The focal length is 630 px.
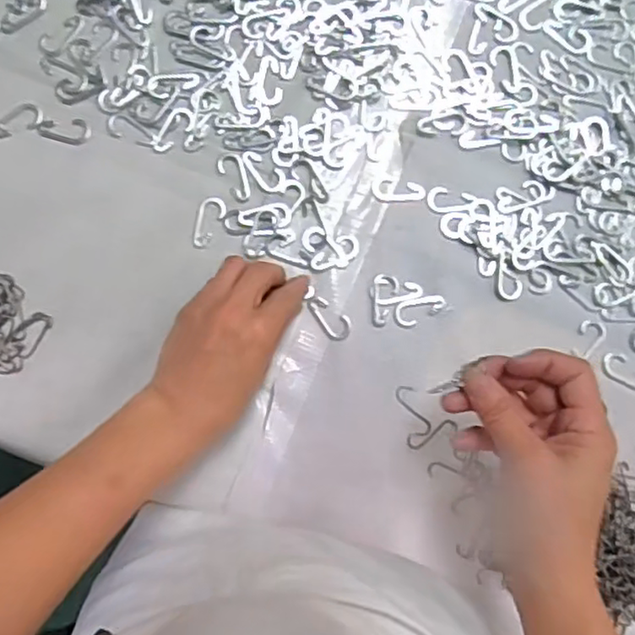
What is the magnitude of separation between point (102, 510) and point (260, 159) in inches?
10.18

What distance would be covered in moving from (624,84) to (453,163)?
0.456 feet

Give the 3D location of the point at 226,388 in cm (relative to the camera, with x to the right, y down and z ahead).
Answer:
(-5.4, 4.3, 37.8)

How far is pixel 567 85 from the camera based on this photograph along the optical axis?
1.525ft

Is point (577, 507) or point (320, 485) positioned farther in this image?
point (320, 485)

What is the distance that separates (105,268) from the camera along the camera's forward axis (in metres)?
0.446

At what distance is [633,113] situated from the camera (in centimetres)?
46.2

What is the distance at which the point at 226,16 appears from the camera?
1.525 feet

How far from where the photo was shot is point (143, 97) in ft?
1.504

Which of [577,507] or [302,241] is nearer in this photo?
[577,507]

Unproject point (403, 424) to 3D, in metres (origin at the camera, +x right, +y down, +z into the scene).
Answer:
(0.060, 0.075, 0.444)

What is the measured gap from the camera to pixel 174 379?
1.227 feet

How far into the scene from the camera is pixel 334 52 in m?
0.464

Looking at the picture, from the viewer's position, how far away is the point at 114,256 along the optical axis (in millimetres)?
446

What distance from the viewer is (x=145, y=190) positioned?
45.1cm

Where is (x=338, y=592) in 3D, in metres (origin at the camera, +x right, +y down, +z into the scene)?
(0.011, 0.147, 0.339)

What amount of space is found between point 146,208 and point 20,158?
0.315ft

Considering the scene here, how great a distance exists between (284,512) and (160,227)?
21.5cm

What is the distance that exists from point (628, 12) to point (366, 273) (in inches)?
10.89

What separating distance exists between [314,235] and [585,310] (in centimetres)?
20.0

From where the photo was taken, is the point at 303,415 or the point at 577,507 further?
the point at 303,415
